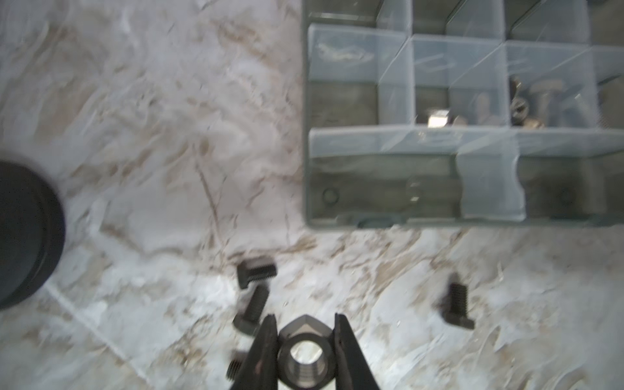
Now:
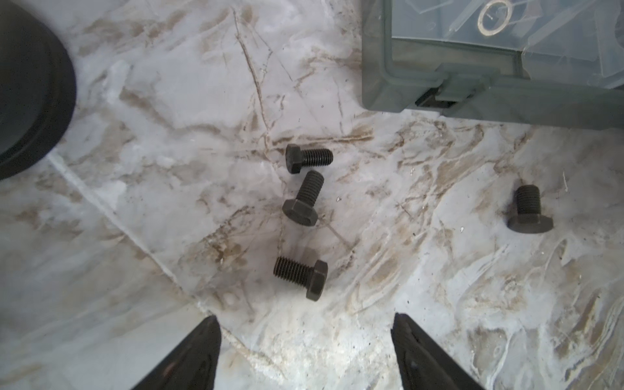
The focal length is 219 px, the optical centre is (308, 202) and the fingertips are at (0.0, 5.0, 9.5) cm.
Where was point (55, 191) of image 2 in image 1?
[52, 314]
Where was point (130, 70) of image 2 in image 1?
[108, 205]
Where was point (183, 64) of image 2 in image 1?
[151, 195]
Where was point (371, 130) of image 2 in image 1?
[315, 239]
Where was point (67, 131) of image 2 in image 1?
[59, 262]
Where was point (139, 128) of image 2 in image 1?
[116, 255]
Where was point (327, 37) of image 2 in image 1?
[274, 157]
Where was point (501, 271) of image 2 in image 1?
[435, 359]
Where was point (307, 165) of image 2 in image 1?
[254, 280]
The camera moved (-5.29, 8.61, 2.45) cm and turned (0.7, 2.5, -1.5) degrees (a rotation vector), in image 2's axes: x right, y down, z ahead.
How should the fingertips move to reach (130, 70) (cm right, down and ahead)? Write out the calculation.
Match in image 1: (108, 205)
Lens distortion: small
Corrected for the turn = (108, 205) rotated by (-0.7, -2.5, 1.5) degrees = (90, 202)
Parallax in y = 202 - 70 = 132 px
Pixels from centre = 202 - 202 = 0 px
Depth = (focal length * move down - pixels from centre * move ahead) / parallax = (219 * 8.61 - 0 * 2.45) / 132 = (1885.59 - 0) / 132 = 1885.59 / 132 = 14.3 cm
Right of the camera: about -11.6 cm
Down from the camera: about -8.1 cm
Offset = (right, down, depth) - fingertips = (-11.6, -8.1, 14.3) - (0.0, 5.0, 9.5) = (-11.6, -13.1, 4.8) cm
Is that point where the fingertips would close? no
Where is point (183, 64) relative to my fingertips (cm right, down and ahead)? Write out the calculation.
Match in image 1: (151, 195)
Lens distortion: small
Corrected for the turn = (151, 195) rotated by (-0.7, -2.5, 1.5) degrees = (136, 193)
Parallax in y = 193 - 64 = 129 px
Pixels from centre = 193 - 202 = -9 px
Depth = (focal length * move down - pixels from centre * move ahead) / parallax = (219 * 8.61 - (-9) * 2.45) / 129 = (1885.59 - (-22.05)) / 129 = 1907.64 / 129 = 14.8 cm
Right of the camera: about -8.4 cm
Down from the camera: about -8.7 cm
Offset = (right, down, depth) - fingertips = (-8.4, -8.7, 14.8) - (0.0, 5.0, 9.5) = (-8.4, -13.7, 5.3) cm
Is that point where the fingertips would close? no
